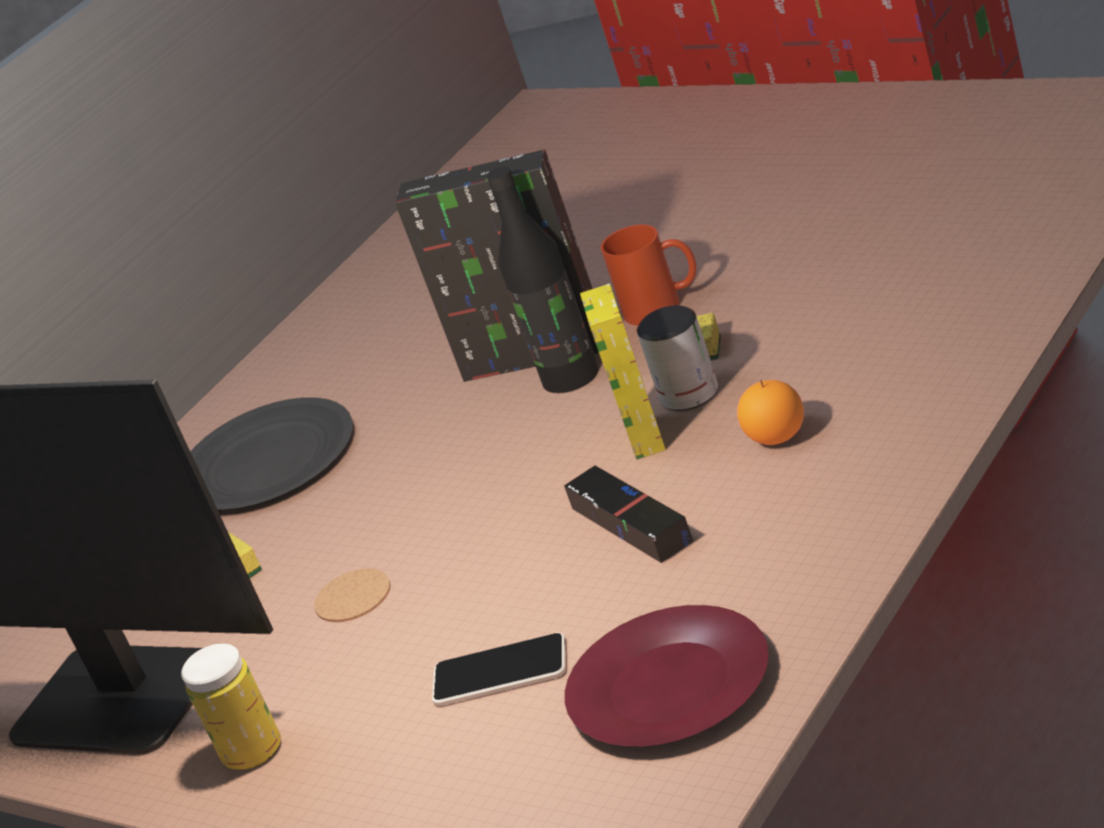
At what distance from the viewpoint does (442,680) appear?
242.6 centimetres

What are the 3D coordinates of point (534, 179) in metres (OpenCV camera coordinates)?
(-0.022, -0.288, 2.787)

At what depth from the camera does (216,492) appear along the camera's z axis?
114.19 inches

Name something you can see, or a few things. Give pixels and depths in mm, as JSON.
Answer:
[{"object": "plate", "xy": [666, 675], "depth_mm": 2324}, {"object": "bottle", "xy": [541, 293], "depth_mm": 2786}]

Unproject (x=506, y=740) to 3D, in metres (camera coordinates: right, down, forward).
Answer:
(-0.047, 0.335, 2.322)

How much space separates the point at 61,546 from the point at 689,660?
69.4 centimetres

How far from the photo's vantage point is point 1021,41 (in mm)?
4942

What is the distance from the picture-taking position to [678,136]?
338.1 centimetres

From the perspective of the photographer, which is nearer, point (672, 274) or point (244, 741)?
point (244, 741)

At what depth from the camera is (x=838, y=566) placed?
239.6 centimetres

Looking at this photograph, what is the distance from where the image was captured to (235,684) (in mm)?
2360

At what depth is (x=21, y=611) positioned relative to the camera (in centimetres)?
255.4

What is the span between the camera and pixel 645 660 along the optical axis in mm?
2356

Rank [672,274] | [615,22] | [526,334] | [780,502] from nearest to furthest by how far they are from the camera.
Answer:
[780,502] → [526,334] → [672,274] → [615,22]

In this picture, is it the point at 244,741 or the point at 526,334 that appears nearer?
the point at 244,741

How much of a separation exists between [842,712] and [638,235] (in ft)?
2.673

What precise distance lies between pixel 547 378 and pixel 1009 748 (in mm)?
860

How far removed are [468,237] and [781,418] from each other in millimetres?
503
